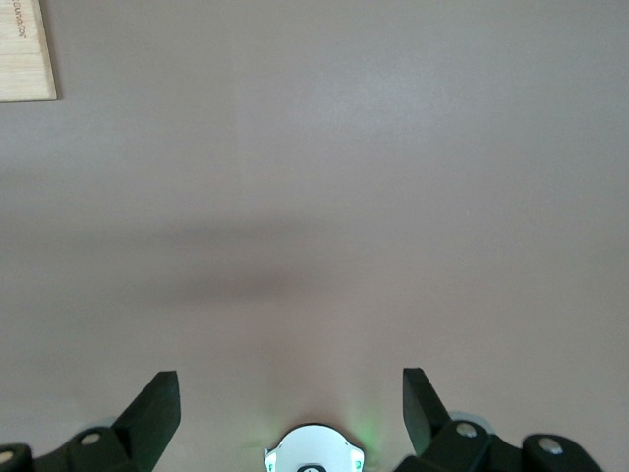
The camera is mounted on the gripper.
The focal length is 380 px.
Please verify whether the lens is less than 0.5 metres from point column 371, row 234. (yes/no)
no
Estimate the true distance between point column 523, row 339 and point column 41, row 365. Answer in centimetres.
The estimated distance from point column 41, row 365 to point column 523, row 339 is 87.7 centimetres.
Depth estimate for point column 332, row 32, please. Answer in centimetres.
In camera coordinates, point column 332, row 32 has a depth of 56.1 centimetres.
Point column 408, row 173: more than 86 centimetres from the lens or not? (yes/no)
no
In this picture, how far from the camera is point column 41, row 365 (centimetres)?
Measured from the camera, point column 41, row 365 is 69.5 centimetres away.
